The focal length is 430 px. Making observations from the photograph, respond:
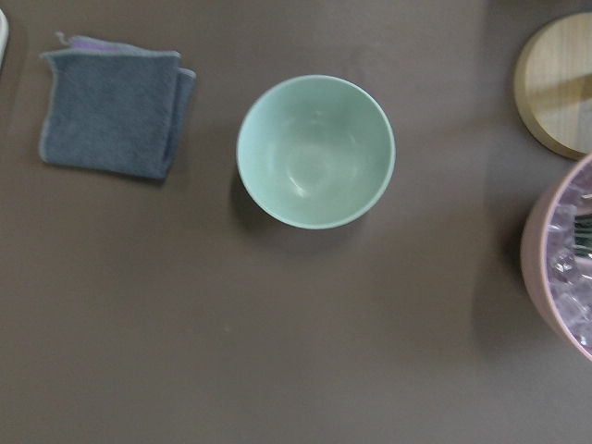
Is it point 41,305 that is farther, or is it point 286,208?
point 41,305

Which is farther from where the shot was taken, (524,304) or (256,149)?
(524,304)

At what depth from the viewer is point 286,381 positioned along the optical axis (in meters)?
0.406

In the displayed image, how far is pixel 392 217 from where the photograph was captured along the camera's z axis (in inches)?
16.45

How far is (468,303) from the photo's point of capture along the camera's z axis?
1.354 feet

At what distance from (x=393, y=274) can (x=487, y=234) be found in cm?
10.0

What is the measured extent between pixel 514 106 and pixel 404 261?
19.1cm

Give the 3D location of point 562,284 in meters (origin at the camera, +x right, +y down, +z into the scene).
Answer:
(0.223, 0.054, 0.358)

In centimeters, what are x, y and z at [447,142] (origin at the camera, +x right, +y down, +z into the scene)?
(14.8, -7.7, 42.3)

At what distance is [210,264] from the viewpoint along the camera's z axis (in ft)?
1.359

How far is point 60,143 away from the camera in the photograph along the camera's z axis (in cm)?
41.7

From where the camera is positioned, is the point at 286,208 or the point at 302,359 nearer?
the point at 286,208

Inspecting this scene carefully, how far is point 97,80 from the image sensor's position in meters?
0.421

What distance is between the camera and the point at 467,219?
0.418m

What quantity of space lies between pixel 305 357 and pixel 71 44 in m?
0.387

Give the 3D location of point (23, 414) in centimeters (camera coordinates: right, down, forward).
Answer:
(-25.9, 18.4, 40.2)

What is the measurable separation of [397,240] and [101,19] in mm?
373

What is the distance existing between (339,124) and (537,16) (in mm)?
244

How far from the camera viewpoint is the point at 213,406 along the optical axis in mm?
404

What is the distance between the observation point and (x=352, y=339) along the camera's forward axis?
41.0cm

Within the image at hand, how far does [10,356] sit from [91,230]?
0.141m
